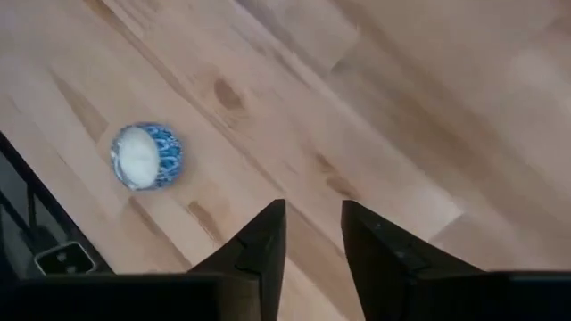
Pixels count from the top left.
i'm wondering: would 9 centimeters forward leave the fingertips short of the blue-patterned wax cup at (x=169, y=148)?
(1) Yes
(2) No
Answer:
1
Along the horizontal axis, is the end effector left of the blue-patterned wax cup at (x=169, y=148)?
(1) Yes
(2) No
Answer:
2
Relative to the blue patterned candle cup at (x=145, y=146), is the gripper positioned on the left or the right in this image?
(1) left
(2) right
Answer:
2
